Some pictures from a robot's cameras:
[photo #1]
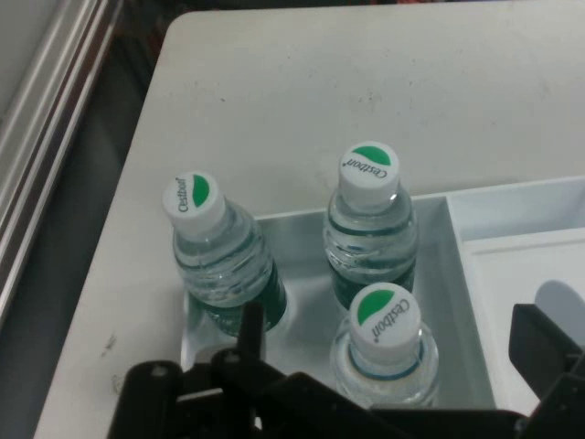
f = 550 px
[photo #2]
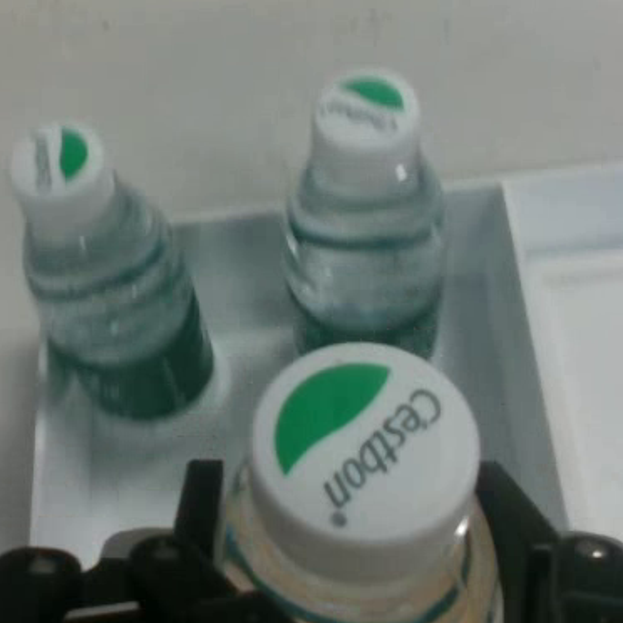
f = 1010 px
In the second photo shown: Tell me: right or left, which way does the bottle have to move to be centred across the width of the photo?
right

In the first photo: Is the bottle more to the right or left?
right

